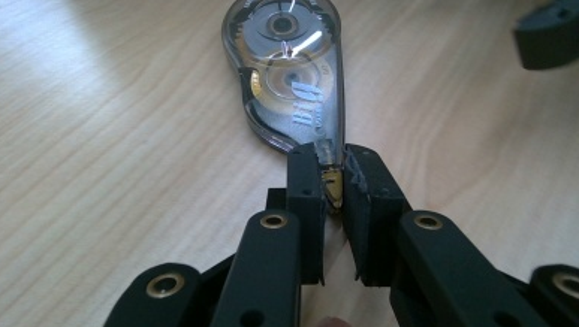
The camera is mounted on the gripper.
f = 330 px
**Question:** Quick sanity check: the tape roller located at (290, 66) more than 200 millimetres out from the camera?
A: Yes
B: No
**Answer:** B

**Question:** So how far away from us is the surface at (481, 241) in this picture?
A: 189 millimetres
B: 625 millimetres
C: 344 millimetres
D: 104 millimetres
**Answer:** D

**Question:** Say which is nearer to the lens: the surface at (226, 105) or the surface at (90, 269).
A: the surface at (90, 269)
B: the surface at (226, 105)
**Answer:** A

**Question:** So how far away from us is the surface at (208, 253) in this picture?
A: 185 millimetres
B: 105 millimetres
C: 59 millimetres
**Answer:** B

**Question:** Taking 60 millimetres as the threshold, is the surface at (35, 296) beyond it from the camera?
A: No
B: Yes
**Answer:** B

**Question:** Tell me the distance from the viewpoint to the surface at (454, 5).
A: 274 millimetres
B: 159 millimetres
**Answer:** B

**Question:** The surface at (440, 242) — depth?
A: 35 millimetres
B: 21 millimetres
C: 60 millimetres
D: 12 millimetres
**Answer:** C

